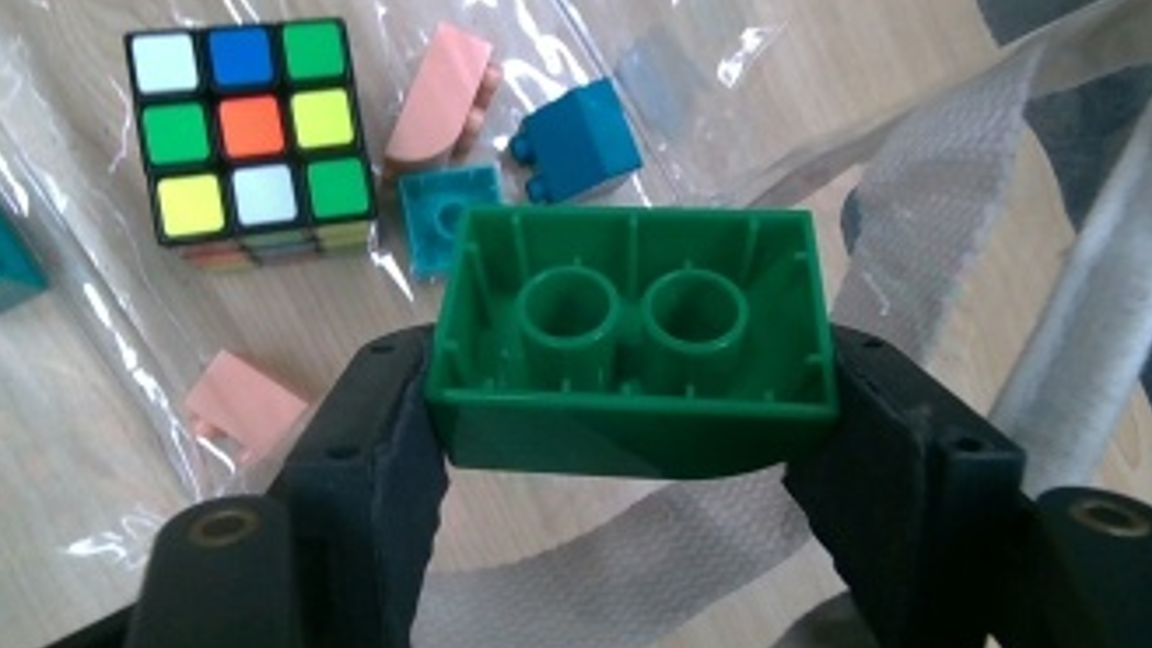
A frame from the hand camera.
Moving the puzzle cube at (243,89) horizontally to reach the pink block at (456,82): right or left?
right

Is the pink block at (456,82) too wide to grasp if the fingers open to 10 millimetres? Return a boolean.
True

